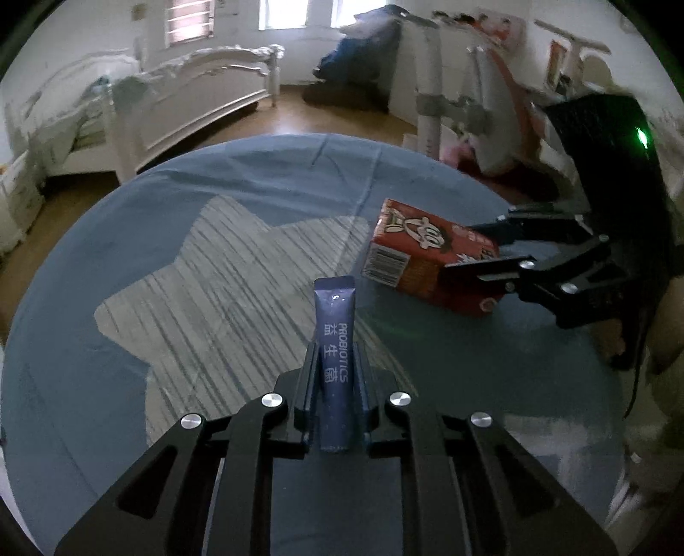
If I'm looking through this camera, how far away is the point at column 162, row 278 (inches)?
Depth: 5.9 inches.
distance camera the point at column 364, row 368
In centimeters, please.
It's 9.2 centimeters away.
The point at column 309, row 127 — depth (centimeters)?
Looks like 180.9 centimeters.
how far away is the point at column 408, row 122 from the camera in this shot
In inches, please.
Maybe 85.3 inches.
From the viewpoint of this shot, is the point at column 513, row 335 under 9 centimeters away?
No
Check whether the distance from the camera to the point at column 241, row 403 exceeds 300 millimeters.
No
